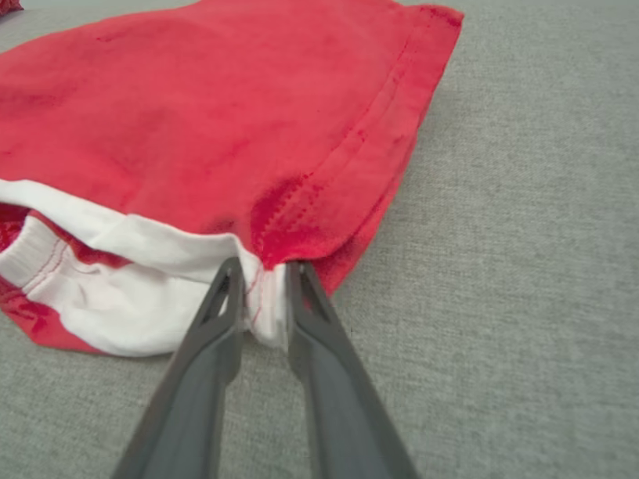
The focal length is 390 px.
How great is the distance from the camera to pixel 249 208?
0.333 ft

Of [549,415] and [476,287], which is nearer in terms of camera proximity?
[549,415]

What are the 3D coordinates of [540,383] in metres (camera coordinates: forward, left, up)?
(0.116, -0.060, -0.039)

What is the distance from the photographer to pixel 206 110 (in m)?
0.123

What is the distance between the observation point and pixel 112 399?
0.366ft

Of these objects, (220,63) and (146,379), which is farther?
(220,63)

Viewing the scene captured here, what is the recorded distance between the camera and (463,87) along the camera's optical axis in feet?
0.655

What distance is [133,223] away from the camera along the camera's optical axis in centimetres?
11.1

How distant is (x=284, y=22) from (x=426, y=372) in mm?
131

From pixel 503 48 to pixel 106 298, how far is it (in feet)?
0.766

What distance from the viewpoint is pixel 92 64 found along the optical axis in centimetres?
14.6

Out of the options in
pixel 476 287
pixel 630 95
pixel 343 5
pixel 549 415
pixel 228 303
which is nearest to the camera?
pixel 228 303

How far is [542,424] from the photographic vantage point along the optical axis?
0.110 meters

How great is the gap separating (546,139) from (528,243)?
0.057m

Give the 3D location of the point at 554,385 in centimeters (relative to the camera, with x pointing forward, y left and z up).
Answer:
(11.6, -6.3, -4.0)

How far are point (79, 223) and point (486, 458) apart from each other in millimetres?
137

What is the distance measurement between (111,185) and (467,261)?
0.124 m

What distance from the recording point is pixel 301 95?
0.127m

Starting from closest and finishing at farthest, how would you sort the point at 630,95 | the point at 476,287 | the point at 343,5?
the point at 476,287 → the point at 343,5 → the point at 630,95

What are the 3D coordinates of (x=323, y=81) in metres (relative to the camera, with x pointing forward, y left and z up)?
(0.132, -0.001, 0.053)

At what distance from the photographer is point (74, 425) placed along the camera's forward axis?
0.107 metres
